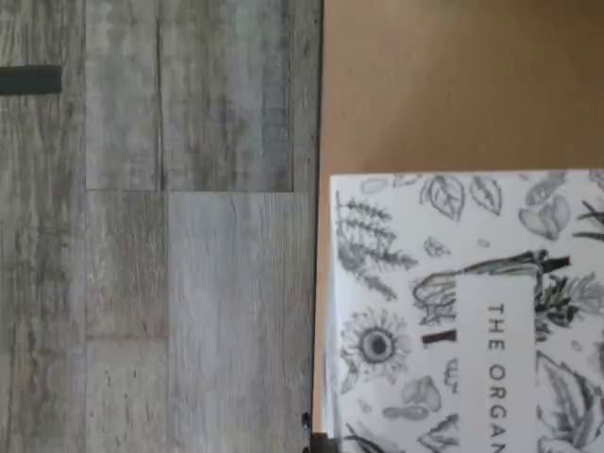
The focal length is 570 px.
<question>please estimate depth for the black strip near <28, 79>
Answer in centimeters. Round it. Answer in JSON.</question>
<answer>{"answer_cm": 37}</answer>
